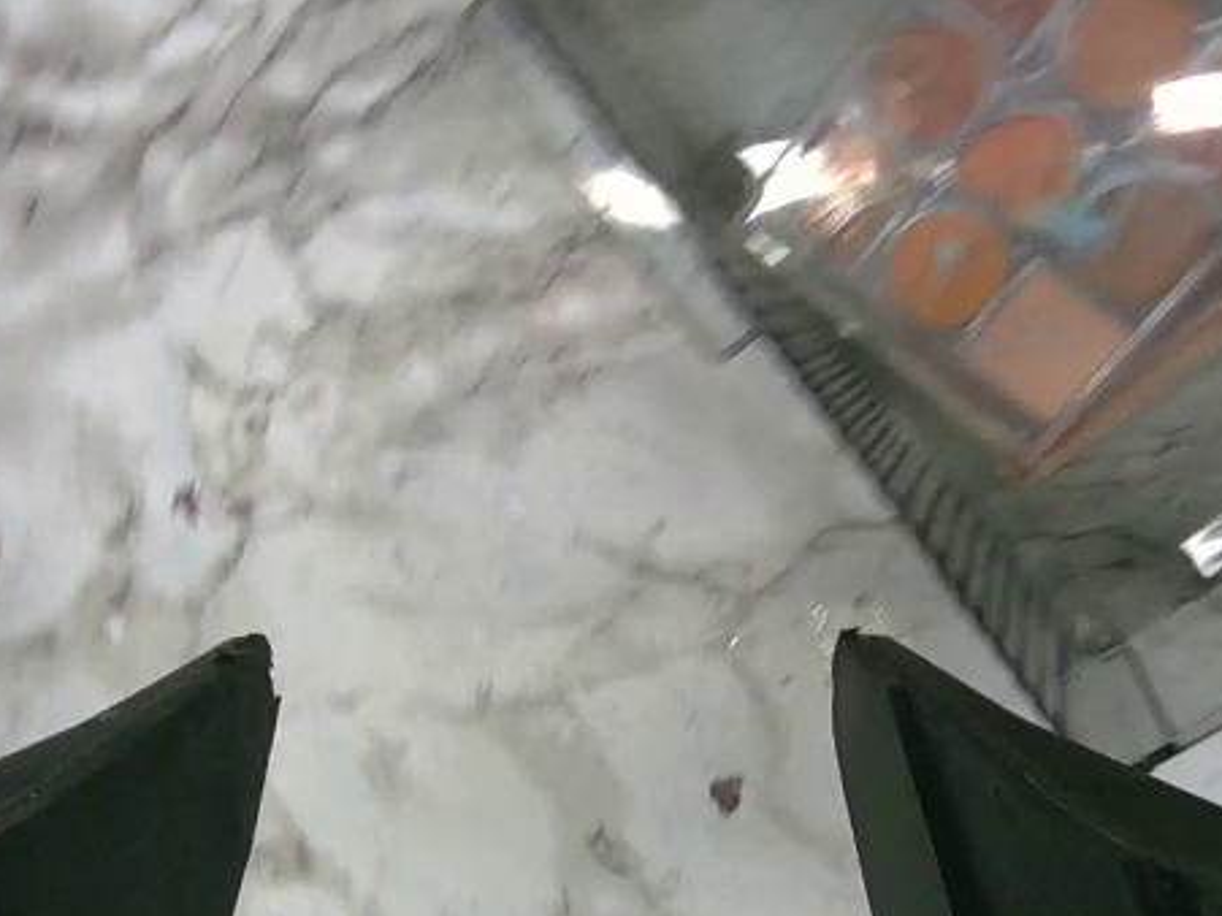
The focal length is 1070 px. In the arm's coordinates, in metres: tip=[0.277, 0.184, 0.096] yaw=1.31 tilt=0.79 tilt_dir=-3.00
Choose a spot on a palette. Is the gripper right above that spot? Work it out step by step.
Palette: pixel (1082, 123)
Where the gripper would land: (714, 558)
Error right in the image ≈ 0.066 m
Error up in the image ≈ 0.077 m
Image right, in the arm's axes = (cos(yaw), sin(yaw)) = (cos(1.31), sin(1.31)) = (0.258, 0.966)
Image up, in the arm's axes = (-sin(yaw), cos(yaw)) = (-0.966, 0.258)
Move = error right · image right + error up · image up = 0.066 · (0.258, 0.966) + 0.077 · (-0.966, 0.258) = (-0.057, 0.084) m
Target = tip + move = (0.277, 0.184) + (-0.057, 0.084) = (0.220, 0.268) m
Distance to move = √((-0.057)² + 0.084²) = 0.102 m
Lined up (within 0.02 m)? 0.102 ≥ 0.02, so no
